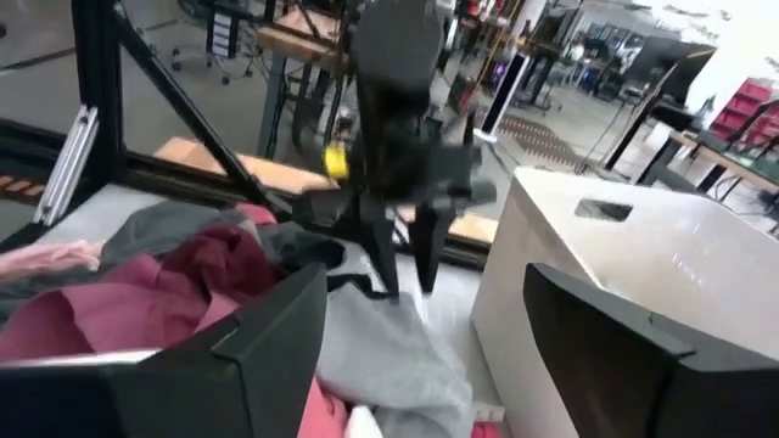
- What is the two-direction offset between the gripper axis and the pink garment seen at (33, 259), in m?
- 0.319 m to the left; 0.098 m down
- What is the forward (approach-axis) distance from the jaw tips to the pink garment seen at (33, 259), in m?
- 0.208 m
